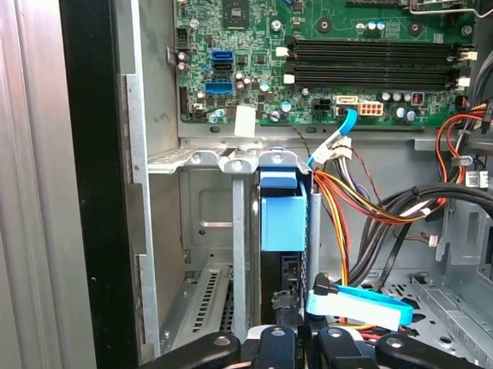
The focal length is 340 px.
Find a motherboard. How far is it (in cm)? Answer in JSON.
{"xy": [297, 49], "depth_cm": 27.4}
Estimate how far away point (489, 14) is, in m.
0.28
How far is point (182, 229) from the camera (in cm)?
31.9
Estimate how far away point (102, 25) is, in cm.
12.6
